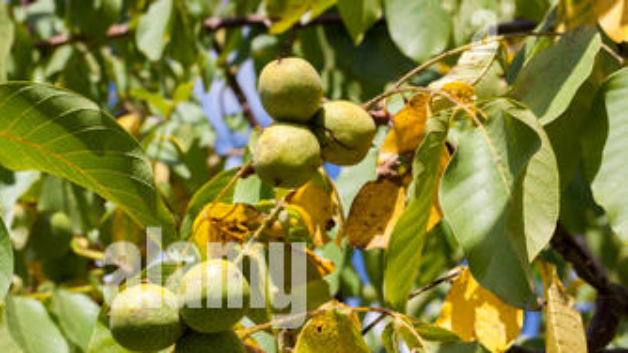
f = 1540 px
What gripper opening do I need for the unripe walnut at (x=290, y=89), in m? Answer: 0.041 m
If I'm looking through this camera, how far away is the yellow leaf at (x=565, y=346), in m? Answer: 0.934 m
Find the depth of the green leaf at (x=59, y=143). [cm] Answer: 87.5 cm
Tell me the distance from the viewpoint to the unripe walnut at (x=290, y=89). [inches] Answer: 36.9 in
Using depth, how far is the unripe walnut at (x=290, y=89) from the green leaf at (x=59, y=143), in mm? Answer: 154 mm
